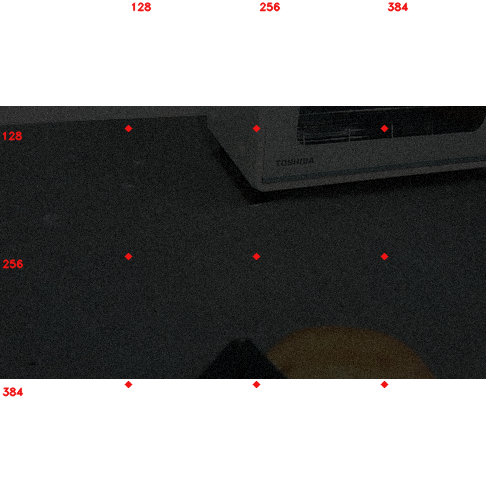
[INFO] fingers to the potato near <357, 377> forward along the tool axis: 2.2 in
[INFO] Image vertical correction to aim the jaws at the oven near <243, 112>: up
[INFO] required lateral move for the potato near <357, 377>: right
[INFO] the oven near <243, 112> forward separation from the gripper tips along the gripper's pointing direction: 13.8 in
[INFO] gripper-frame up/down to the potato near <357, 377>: down by 1.7 in
